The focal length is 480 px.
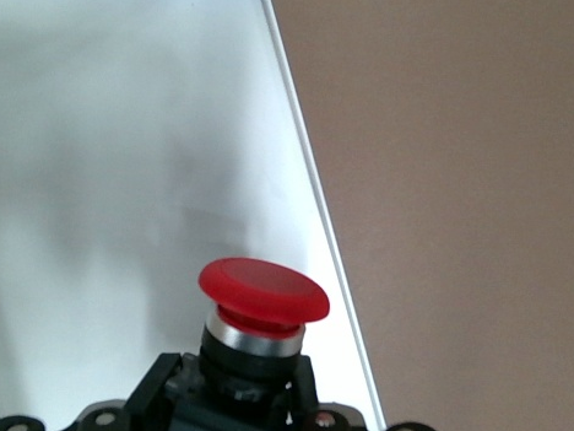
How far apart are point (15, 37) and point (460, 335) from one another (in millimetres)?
359

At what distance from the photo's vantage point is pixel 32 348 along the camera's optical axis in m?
0.22

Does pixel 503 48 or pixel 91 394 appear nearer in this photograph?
pixel 91 394

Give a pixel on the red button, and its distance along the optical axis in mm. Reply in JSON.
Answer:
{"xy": [263, 298], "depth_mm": 134}

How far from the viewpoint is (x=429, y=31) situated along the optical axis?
14.33 inches

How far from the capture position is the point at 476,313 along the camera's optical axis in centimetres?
38.2

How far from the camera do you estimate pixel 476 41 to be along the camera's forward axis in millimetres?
368

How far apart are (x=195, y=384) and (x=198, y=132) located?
12.1 centimetres

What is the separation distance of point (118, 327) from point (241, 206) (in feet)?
0.27

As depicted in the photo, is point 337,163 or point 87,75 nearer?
point 87,75

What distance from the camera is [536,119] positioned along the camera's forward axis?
377 millimetres

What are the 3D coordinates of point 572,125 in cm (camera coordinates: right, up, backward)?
(22.4, 7.1, -38.0)

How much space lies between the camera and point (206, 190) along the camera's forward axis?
220 mm

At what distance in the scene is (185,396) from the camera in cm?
13.3

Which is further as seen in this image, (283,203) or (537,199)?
(537,199)

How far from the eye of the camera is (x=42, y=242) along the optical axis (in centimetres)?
21.5

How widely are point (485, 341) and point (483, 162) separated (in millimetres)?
142

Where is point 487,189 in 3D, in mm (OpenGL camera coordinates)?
(156, 20, -376)
